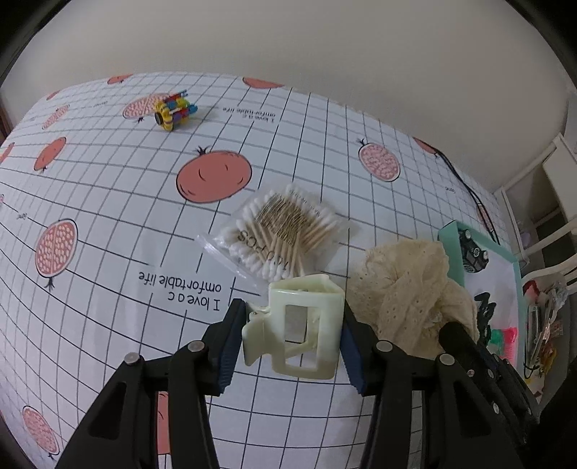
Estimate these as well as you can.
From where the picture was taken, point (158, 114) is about 173 millimetres away.
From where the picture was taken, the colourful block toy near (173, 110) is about 177 millimetres away.
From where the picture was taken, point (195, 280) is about 151 millimetres away.
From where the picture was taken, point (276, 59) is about 275 millimetres away.
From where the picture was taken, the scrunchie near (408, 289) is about 122 millimetres away.
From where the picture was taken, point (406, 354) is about 69 millimetres away.
